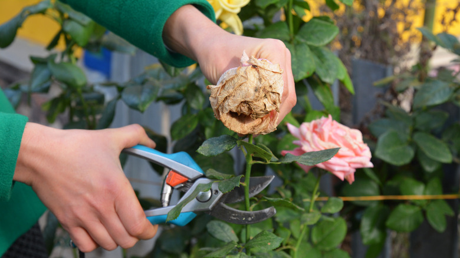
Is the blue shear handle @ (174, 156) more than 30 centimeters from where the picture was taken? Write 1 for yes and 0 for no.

1

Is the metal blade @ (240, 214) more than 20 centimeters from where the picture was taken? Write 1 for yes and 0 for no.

1

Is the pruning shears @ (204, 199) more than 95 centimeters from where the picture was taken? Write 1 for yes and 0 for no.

0

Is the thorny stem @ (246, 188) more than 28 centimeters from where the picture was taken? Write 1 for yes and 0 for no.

1

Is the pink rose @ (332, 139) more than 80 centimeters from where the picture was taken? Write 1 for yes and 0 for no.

0

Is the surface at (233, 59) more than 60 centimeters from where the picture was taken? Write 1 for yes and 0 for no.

0

